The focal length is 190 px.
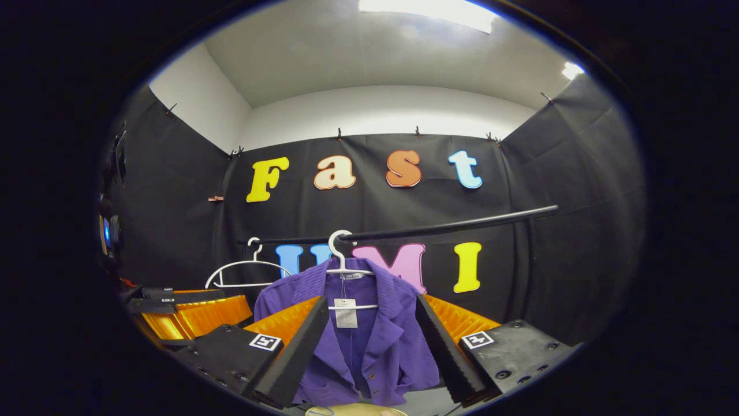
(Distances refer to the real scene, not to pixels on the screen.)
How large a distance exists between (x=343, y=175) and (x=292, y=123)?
1204 mm

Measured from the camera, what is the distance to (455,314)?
4.18 inches

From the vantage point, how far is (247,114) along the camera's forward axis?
1603 mm

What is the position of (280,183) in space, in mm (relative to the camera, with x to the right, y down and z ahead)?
(-511, -188, 945)

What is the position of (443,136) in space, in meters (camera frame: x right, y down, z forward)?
(0.487, -0.577, 1.073)

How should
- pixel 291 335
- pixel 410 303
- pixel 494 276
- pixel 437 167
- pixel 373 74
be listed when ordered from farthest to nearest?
1. pixel 373 74
2. pixel 437 167
3. pixel 494 276
4. pixel 410 303
5. pixel 291 335

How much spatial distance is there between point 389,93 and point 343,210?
1761mm

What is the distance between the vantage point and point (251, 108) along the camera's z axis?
165.8cm

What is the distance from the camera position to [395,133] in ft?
3.553

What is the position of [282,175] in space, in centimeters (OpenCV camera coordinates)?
(-51.2, -24.6, 96.2)

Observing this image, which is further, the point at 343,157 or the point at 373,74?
the point at 373,74

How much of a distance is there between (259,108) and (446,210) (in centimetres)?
251.8

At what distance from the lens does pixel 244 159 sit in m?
1.018

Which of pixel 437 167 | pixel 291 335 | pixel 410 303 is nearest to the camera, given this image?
pixel 291 335

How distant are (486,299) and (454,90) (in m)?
2.619

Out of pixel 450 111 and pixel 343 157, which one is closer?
pixel 343 157

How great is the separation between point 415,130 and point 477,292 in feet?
3.821

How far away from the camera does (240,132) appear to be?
60.82 inches

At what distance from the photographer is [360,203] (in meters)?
0.902

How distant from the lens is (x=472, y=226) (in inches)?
10.02

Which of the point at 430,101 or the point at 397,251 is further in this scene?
the point at 430,101

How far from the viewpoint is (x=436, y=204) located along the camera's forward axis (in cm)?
90.4

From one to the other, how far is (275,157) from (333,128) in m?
0.745
